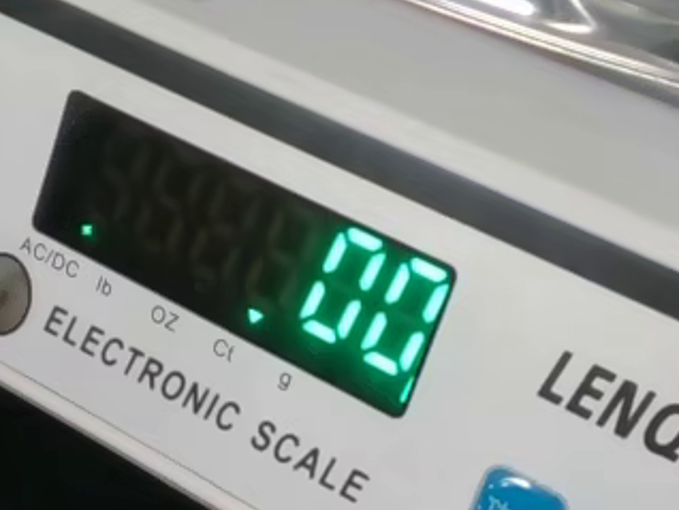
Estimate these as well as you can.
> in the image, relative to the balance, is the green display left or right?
left
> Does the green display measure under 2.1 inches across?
yes
